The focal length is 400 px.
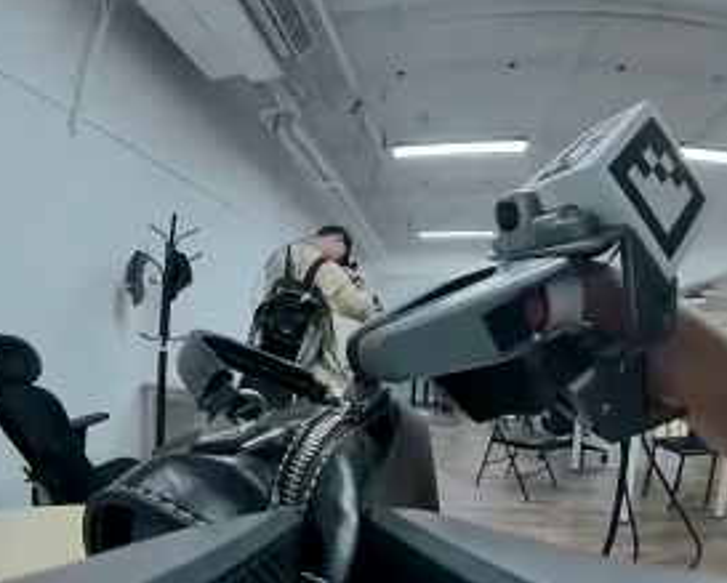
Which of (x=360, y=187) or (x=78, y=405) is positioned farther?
(x=360, y=187)

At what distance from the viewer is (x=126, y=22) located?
6.132 ft

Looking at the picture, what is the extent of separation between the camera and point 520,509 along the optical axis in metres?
2.395

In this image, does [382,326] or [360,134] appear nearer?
[382,326]

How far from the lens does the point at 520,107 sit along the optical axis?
402.4cm

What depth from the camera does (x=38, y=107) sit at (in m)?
1.414

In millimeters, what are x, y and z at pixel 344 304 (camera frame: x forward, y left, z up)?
(1810, 83, -59)

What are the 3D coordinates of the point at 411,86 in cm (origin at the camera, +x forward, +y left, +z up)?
(379.8, -49.6, 204.0)

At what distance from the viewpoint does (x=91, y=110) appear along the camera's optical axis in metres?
1.721

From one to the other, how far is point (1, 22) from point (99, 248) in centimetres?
118.1

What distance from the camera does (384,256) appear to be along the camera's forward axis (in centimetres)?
571.5

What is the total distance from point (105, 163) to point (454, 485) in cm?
313.5

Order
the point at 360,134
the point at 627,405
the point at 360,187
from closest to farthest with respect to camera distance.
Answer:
the point at 627,405 → the point at 360,134 → the point at 360,187

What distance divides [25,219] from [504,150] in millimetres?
3461

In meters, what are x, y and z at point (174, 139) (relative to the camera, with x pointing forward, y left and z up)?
(2.393, 1.220, 1.016)

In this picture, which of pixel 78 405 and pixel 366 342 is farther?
pixel 78 405

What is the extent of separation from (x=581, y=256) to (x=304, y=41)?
2744 millimetres

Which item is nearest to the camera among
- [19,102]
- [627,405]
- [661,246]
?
[661,246]

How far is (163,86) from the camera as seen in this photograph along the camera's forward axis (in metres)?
2.256

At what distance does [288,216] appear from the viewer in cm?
424.1

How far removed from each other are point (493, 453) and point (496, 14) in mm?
3578

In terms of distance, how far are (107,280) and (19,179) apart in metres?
0.688

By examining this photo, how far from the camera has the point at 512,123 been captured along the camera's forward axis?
4326 mm
